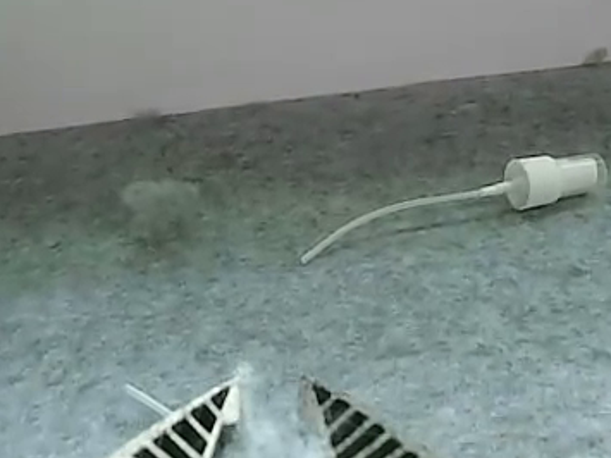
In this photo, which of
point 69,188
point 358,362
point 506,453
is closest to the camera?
point 506,453

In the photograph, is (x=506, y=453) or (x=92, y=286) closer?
(x=506, y=453)

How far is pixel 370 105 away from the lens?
1.490 ft

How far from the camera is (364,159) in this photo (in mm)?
407

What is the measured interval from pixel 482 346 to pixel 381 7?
0.759 ft

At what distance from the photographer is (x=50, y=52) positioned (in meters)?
0.44

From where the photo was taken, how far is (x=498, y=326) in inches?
11.76

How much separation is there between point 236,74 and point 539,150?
17.6 centimetres

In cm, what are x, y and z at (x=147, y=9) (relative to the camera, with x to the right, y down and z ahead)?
(-8.7, -11.9, 43.2)

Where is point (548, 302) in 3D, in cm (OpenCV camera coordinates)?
(9.5, 2.9, 30.8)

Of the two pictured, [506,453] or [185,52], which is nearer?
[506,453]

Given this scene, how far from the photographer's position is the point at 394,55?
1.522ft

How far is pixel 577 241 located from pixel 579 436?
10.9 cm

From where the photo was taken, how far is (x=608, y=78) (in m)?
0.46

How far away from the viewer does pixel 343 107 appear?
45.7cm

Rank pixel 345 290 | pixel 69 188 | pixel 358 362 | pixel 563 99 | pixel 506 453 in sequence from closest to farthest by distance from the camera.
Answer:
pixel 506 453, pixel 358 362, pixel 345 290, pixel 69 188, pixel 563 99

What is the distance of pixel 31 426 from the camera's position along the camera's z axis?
271 mm

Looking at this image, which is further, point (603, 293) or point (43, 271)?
point (43, 271)

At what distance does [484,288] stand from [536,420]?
0.231 ft

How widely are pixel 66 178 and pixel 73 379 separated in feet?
0.51

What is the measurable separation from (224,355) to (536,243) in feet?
0.47

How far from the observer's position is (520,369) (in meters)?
0.28

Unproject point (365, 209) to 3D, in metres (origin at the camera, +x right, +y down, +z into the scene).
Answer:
(0.029, -0.009, 0.370)
